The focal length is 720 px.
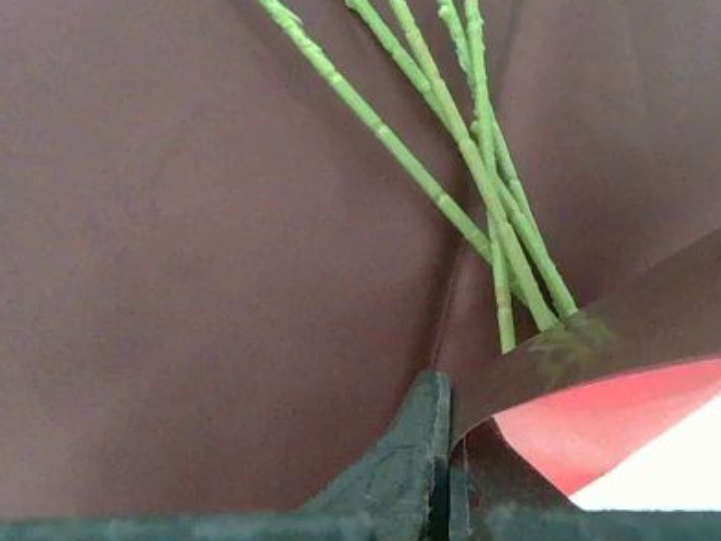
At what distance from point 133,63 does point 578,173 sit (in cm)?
16.1

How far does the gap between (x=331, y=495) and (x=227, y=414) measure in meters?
0.141

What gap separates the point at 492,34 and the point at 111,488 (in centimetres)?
20.3

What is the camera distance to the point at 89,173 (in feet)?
0.754

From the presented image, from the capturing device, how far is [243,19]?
246 mm

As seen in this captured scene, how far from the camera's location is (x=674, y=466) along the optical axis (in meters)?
0.255

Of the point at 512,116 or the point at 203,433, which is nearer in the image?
the point at 203,433

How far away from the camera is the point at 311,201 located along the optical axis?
0.806ft

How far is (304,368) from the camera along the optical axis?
24.0 cm

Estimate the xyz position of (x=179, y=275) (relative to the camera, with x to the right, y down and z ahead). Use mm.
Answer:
(-56, 2, 233)

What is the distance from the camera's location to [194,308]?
233 millimetres

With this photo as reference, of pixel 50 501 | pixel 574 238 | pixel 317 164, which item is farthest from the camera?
pixel 574 238

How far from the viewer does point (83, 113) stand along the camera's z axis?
0.759ft

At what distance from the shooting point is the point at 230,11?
24.5 centimetres

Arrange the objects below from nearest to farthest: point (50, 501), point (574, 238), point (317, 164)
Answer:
point (50, 501), point (317, 164), point (574, 238)

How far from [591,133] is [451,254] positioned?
7.8 cm

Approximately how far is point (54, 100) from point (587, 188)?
0.186m

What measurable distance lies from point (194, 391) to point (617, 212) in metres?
0.170

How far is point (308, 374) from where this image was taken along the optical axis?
240 millimetres

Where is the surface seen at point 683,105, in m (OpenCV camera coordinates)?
(0.134, -0.069, 0.288)

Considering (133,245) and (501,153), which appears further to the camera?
(501,153)

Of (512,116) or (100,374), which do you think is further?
(512,116)

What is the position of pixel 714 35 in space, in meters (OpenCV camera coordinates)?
(0.151, -0.101, 0.296)
